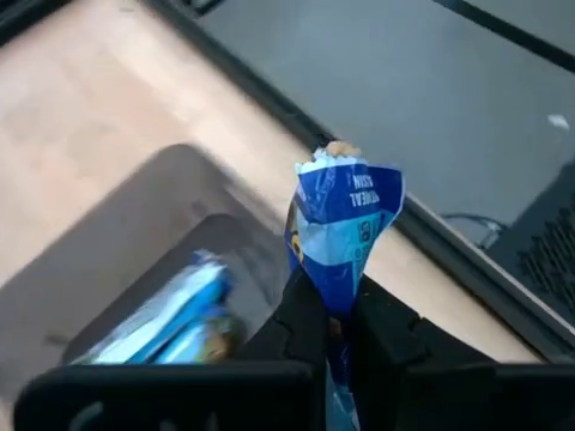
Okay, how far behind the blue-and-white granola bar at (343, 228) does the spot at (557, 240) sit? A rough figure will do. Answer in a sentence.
The depth gap between the blue-and-white granola bar at (343, 228) and the farther spot at (557, 240) is 48 centimetres.
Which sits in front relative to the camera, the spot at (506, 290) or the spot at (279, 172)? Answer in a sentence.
Of the spot at (279, 172) and the spot at (506, 290), the one nearer the lens is the spot at (506, 290).
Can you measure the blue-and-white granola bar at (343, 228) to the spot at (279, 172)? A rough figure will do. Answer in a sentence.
A straight line from the blue-and-white granola bar at (343, 228) to the spot at (279, 172) would be 24 centimetres long.
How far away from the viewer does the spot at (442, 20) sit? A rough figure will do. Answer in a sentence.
The spot at (442, 20) lies at roughly 134 centimetres from the camera.
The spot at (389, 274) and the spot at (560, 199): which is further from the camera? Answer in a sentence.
Of the spot at (389, 274) and the spot at (560, 199), the one sitting further away is the spot at (560, 199).
